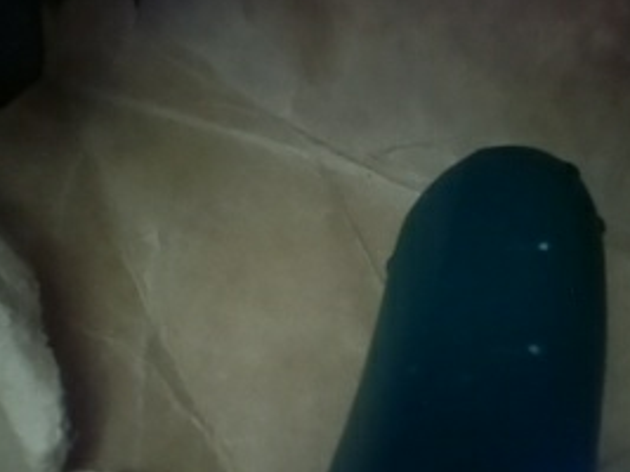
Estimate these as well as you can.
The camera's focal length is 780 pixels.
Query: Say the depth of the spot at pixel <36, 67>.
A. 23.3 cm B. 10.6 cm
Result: B. 10.6 cm
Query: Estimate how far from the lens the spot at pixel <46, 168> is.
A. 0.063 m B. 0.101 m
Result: B. 0.101 m
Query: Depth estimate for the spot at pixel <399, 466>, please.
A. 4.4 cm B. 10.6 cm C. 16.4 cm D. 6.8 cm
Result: D. 6.8 cm
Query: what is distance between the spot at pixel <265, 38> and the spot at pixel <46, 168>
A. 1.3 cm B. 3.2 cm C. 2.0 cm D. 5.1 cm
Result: B. 3.2 cm
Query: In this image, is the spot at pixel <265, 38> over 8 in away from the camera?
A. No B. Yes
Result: A. No
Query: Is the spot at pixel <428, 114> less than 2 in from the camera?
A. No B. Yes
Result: A. No
